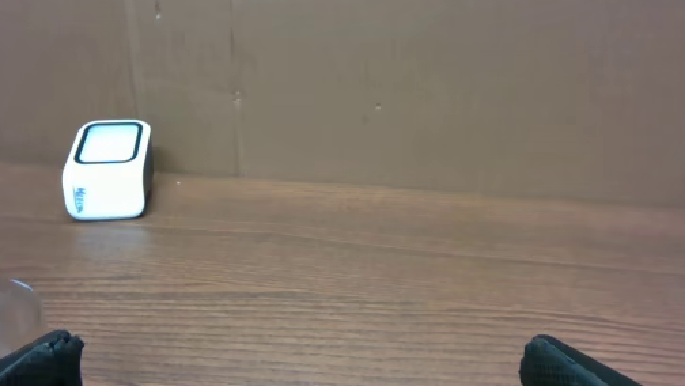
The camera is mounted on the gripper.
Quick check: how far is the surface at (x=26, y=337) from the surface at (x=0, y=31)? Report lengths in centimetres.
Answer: Going straight from the surface at (x=26, y=337) to the surface at (x=0, y=31) covers 58.4 cm.
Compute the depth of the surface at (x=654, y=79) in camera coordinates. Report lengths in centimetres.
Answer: The surface at (x=654, y=79) sits 56.1 cm from the camera.
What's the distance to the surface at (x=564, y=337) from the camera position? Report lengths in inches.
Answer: Measured from the camera, the surface at (x=564, y=337) is 14.8 in away.
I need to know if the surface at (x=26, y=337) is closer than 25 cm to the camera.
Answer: Yes.
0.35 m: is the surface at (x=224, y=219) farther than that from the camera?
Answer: Yes.
